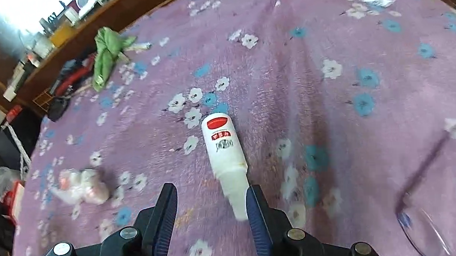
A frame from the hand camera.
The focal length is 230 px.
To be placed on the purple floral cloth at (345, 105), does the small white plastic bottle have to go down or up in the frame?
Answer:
Up
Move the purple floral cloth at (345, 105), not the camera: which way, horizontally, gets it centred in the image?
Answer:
Left
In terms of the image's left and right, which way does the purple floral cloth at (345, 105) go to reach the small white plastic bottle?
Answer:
Left
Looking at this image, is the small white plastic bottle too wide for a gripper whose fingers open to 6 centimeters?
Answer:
No
